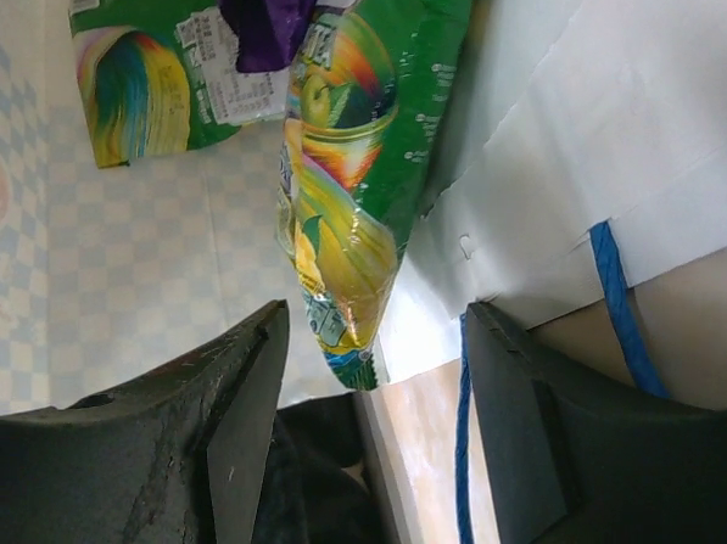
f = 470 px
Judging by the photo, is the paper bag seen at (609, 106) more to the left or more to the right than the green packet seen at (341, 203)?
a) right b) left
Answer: a
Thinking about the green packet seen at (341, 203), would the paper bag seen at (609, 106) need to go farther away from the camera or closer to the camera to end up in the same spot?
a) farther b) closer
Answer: a
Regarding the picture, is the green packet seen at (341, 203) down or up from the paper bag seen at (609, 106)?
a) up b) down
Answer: b
